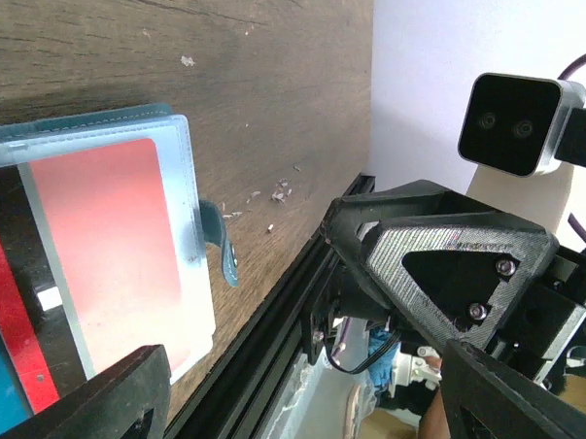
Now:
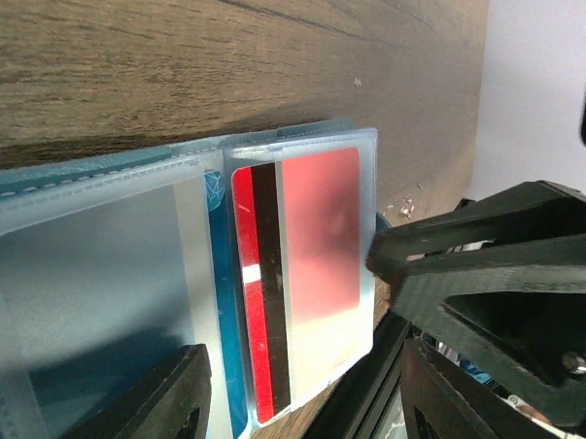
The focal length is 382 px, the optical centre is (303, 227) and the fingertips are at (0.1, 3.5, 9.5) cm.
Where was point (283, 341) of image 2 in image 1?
[74, 363]
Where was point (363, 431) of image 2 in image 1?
[246, 421]
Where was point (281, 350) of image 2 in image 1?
[74, 374]
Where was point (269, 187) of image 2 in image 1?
[16, 195]
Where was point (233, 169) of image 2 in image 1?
out of view
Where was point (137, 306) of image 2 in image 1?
out of view
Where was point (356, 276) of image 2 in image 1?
[174, 273]
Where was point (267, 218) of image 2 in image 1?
[20, 230]
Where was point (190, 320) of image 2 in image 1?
out of view
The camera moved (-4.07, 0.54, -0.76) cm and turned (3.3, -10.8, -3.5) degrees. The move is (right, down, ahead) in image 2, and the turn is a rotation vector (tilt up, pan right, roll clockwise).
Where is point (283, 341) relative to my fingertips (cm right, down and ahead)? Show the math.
Match in image 1: (74, 363)
Lens distortion: small
With the camera's turn undone = (74, 363) rotated by (-3.3, 10.8, 3.5) degrees = (152, 364)
Parallax in x = 152 - 283 = -131 px
Pixels from centre = 152 - 303 = -151 px
Depth = (focal length · move right - pixels from centre · move ahead) / parallax = (382 · (-4.07) - (-151) · (-0.76)) / (-131) = (-1554.74 - 114.76) / (-131) = -1669.5 / (-131) = 12.7 cm
Right of the camera = (x - centre x) · depth / focal length = (283 - 303) · 12.7 / 382 = -0.7 cm
Down from the camera = (y - centre y) · depth / focal length = (341 - 227) · 12.7 / 382 = 3.8 cm
Offset = (right, down, depth) - fingertips = (-0.7, 3.8, 12.7) - (0.1, 3.5, 9.5) = (-0.8, 0.3, 3.2) cm
Is that point where the fingertips would close? no
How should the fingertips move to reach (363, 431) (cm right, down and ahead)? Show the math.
Match in image 1: (246, 421)
Lens distortion: small
With the camera's turn undone = (246, 421) rotated by (-3.3, 10.8, 3.5) degrees = (305, 445)
Parallax in x = 305 - 363 = -58 px
Pixels from centre = 305 - 303 = 2 px
Depth = (focal length · move right - pixels from centre · move ahead) / parallax = (382 · (-4.07) - 2 · (-0.76)) / (-58) = (-1554.74 - (-1.52)) / (-58) = -1553.22 / (-58) = 26.8 cm
Right of the camera ≈ 4.3 cm
Down from the camera ≈ 14.5 cm
Offset = (right, down, depth) - fingertips = (4.3, 14.5, 26.8) - (0.1, 3.5, 9.5) = (4.2, 11.0, 17.3) cm
Is that point where the fingertips would close? no
